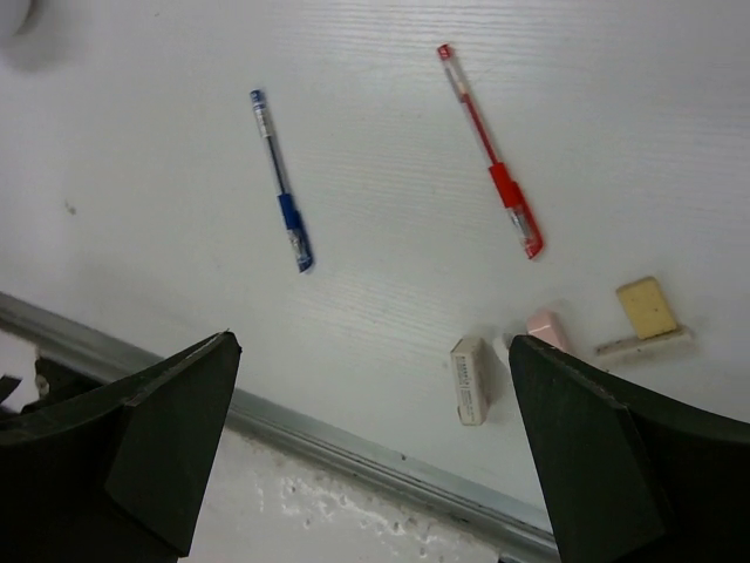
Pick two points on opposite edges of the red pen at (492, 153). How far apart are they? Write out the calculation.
Real size ≈ 14.7 cm
Edge pixels: (443, 46), (538, 254)
Size in the image = √((538 − 443)² + (254 − 46)²) = 229 px
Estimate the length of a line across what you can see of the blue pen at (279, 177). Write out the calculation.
Real size ≈ 14.7 cm
Edge pixels: (253, 90), (307, 269)
Size in the image = √((307 − 253)² + (269 − 90)²) = 187 px
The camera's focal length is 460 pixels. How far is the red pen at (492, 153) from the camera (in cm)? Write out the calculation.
Depth = focal length × real size / size in the image = 460 × 14.7 / 229 = 29.5 cm
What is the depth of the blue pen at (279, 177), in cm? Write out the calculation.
Depth = focal length × real size / size in the image = 460 × 14.7 / 187 = 36.2 cm
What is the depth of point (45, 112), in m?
0.49
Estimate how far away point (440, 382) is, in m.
0.36
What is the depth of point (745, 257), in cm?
25.4
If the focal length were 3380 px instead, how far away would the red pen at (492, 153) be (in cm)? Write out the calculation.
Depth = focal length × real size / size in the image = 3380 × 14.7 / 229 = 217.0 cm
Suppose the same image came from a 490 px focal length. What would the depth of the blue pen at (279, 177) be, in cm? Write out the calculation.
Depth = focal length × real size / size in the image = 490 × 14.7 / 187 = 38.5 cm
